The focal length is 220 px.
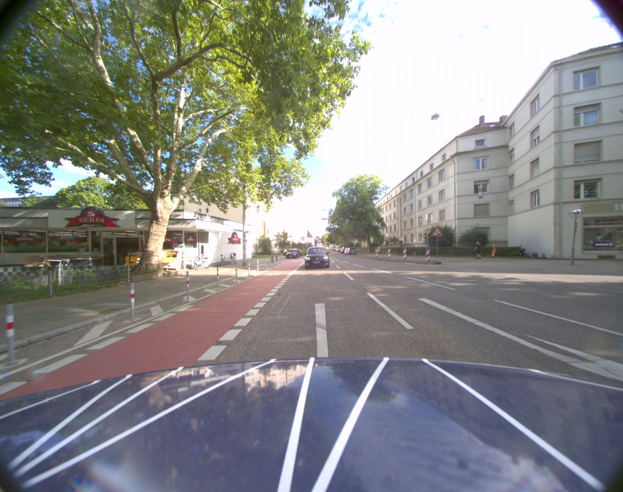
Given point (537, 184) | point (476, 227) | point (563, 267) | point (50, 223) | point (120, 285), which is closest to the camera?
point (120, 285)

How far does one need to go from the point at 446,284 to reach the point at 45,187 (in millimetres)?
23666

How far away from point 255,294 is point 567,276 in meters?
14.1

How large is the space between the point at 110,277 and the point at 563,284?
18422 millimetres

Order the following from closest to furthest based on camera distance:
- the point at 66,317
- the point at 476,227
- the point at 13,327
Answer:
the point at 13,327 < the point at 66,317 < the point at 476,227

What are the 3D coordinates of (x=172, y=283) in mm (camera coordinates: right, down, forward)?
(-6781, 1705, 10611)

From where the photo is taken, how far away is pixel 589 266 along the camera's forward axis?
14483 millimetres

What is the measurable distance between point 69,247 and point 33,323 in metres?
12.9

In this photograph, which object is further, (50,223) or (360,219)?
(360,219)

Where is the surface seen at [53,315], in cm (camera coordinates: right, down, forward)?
(-703, 182, 593)

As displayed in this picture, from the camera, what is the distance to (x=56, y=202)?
41.1m

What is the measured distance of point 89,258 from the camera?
1455cm

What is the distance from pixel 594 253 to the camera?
58.5 ft

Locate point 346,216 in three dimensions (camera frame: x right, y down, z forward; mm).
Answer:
(6864, -6624, 44886)

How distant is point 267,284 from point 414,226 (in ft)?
130

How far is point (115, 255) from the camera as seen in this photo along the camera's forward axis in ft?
59.5

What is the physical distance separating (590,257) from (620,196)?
500 centimetres

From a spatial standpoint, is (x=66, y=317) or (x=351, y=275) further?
(x=351, y=275)

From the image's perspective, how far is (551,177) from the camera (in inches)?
741

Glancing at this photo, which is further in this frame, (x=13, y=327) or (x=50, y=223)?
(x=50, y=223)

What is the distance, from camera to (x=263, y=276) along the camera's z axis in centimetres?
1371

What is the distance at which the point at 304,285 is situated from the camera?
981 cm

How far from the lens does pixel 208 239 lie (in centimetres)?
1850
